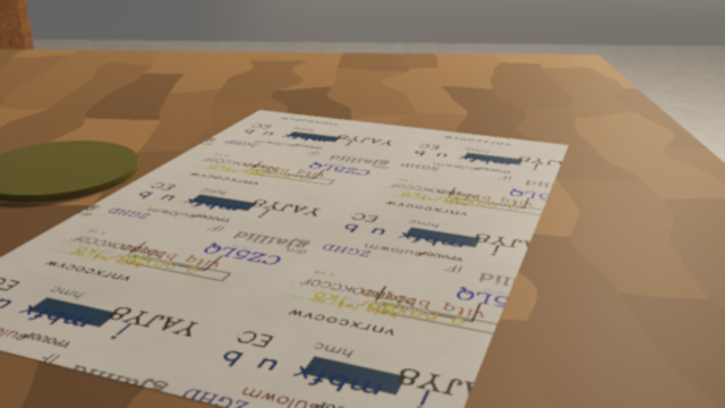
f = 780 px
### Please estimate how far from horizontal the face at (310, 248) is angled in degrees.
approximately 0 deg

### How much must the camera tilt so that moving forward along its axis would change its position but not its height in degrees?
approximately 23 deg

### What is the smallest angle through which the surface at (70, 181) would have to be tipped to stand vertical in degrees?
approximately 90 deg

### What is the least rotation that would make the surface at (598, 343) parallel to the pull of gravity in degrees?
approximately 90 deg

